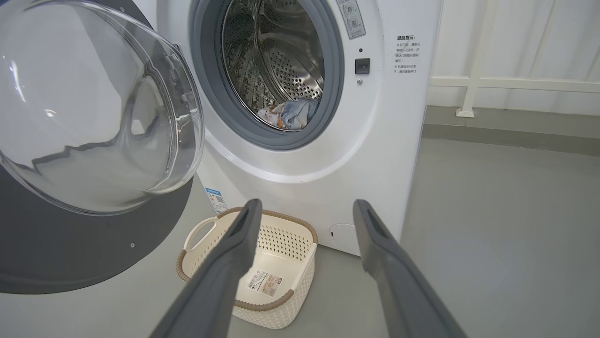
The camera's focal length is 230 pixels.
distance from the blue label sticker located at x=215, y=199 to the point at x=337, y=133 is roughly 48cm
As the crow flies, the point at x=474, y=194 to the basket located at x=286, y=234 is 61cm.
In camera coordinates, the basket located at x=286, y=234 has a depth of 59cm.
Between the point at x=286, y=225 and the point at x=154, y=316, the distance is 37cm.
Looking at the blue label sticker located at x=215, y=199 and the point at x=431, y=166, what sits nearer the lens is the blue label sticker located at x=215, y=199.
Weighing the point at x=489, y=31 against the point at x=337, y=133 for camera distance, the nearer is the point at x=337, y=133.
